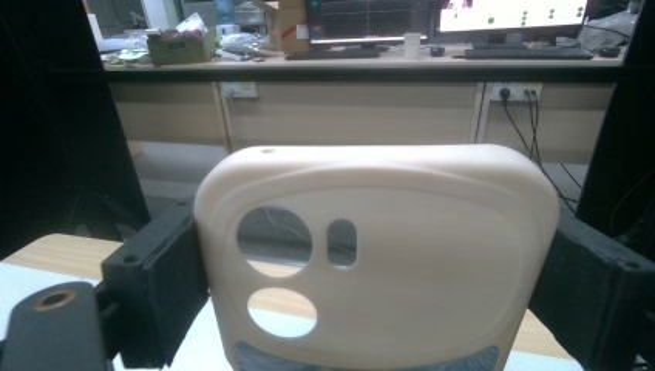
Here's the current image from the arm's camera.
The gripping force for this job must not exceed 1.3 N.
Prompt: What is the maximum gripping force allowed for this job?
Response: The maximum gripping force allowed is 1.3 N.

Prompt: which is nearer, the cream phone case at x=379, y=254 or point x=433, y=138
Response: the cream phone case at x=379, y=254

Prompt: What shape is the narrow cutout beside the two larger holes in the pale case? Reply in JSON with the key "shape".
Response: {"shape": "rounded slot"}

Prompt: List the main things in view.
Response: Phone case, black gripper jaws, desk, monitors, keyboards, cables

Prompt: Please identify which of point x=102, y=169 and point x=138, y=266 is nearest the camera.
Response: point x=138, y=266

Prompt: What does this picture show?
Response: A cream phone case with cutouts is held between two black gripper jaws, with a cluttered desk and computer monitors in the background.

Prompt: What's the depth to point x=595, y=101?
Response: about 1.24 m

